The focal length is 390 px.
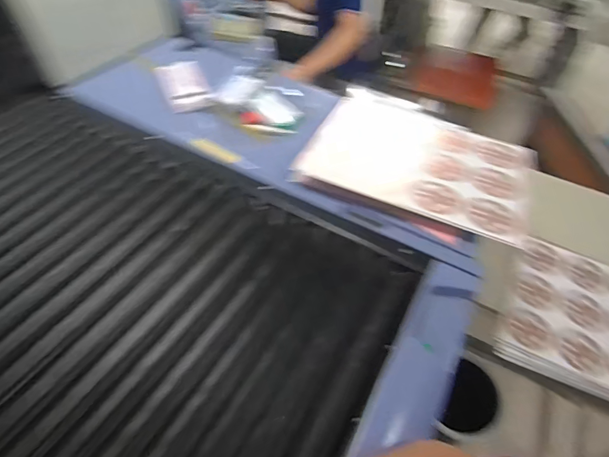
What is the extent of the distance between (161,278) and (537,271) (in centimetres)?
79.8

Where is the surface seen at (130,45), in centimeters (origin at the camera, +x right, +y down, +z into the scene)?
(-44.6, -47.0, 102.2)

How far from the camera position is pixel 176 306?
59.5 cm

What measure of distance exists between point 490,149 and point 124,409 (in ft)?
2.616

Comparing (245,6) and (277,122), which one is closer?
(277,122)

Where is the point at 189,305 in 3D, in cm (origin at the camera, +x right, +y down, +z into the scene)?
(-17.2, 11.6, 59.7)

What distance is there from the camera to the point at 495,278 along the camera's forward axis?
0.847 m

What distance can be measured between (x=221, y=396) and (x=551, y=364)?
0.629 meters

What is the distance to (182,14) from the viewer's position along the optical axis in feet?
4.792

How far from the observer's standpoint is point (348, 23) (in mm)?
1553

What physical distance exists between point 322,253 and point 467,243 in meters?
0.243

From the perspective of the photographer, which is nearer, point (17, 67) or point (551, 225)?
point (551, 225)

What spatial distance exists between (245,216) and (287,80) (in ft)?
1.578

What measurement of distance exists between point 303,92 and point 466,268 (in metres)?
0.579

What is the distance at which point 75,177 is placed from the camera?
2.419 feet

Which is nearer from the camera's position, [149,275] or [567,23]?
[149,275]

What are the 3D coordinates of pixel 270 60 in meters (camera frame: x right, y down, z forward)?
(-0.130, -0.658, 1.538)

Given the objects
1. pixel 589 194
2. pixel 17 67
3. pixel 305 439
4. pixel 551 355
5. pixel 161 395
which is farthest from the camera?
pixel 17 67

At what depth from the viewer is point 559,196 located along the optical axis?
117.8 centimetres

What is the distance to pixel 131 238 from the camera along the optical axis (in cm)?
67.1

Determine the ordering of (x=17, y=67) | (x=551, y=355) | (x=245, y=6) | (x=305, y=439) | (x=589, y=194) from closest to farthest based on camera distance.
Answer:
(x=305, y=439) < (x=551, y=355) < (x=589, y=194) < (x=17, y=67) < (x=245, y=6)

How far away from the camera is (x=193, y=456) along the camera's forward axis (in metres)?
0.456

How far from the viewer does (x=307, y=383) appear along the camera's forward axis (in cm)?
51.5
